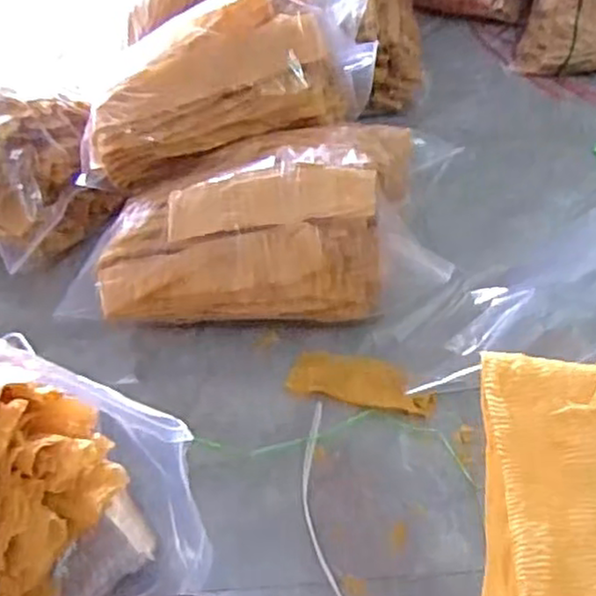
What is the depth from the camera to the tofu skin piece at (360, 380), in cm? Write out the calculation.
Opposite edges: (287, 376), (435, 399)
Physical size across the view ~ 20.1 cm
Size in the image = sqrt((435 - 287)**2 + (399 - 376)**2) = 150 px
Focal length ~ 690 px
Distance = focal length * physical size / size in the image = 690 * 20.1 / 150 = 92.5 cm
